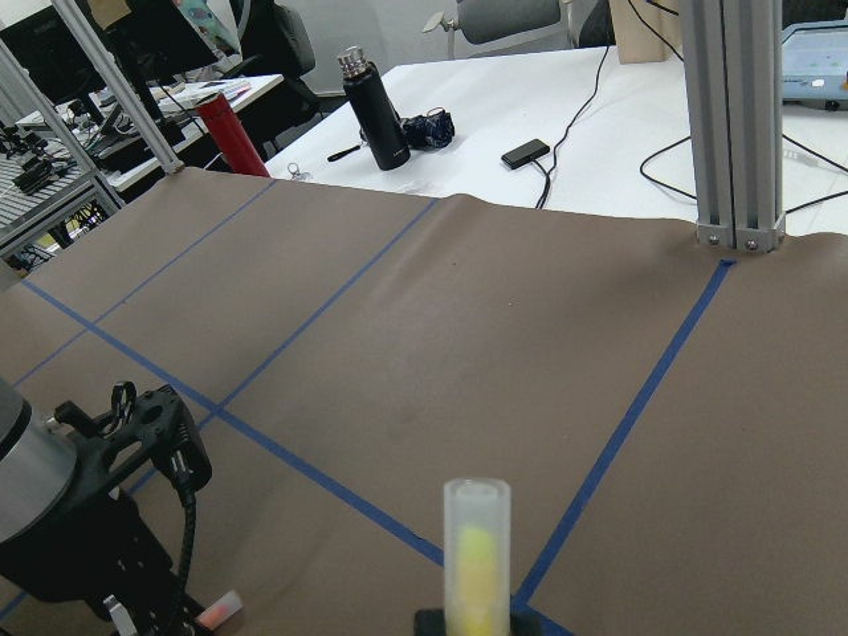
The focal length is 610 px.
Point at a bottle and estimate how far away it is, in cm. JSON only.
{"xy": [372, 106], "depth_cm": 114.1}
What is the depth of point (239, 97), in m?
2.126
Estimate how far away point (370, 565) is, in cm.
45.6
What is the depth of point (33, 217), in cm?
173.4
